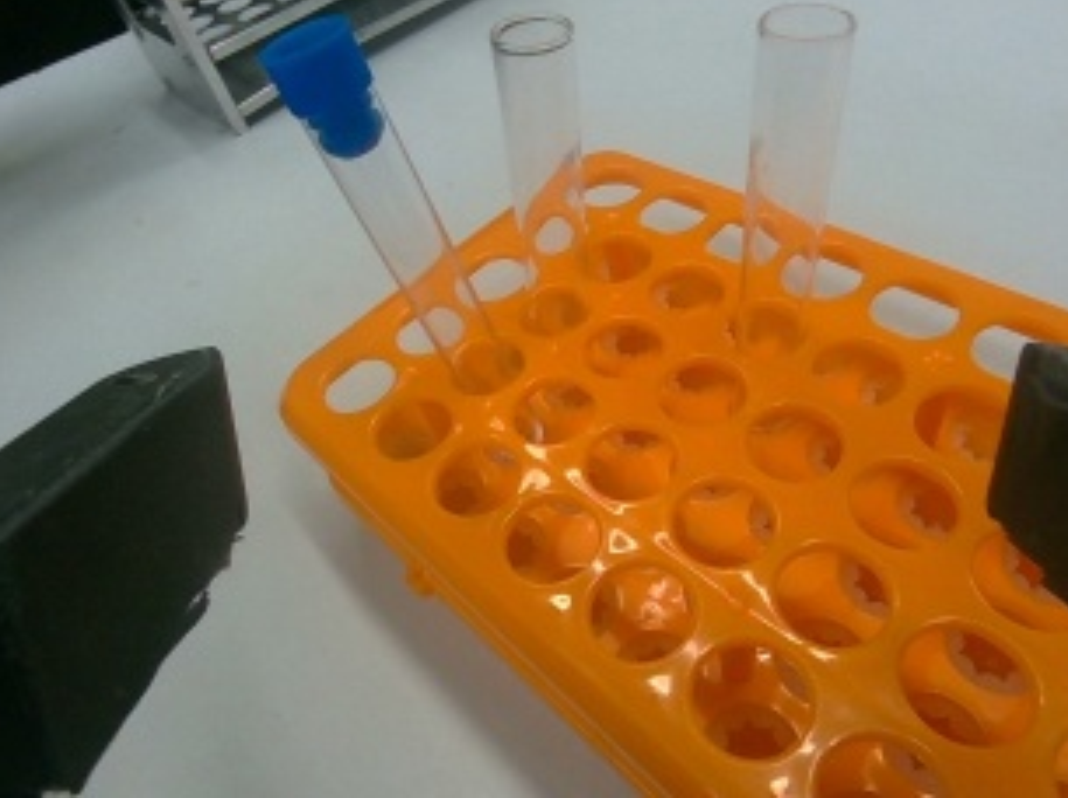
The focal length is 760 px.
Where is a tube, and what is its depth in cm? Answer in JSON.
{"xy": [803, 33], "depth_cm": 11.8}
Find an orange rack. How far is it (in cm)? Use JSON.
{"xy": [691, 519], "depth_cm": 14.2}
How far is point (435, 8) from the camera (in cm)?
44.8
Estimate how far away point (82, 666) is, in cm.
6.2
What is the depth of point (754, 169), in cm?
13.9
